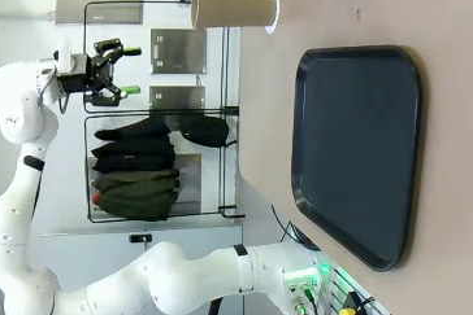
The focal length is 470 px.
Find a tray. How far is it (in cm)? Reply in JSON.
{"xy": [359, 93], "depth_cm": 58.4}
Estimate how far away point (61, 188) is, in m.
4.171
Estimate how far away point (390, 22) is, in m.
0.504
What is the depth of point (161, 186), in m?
4.093
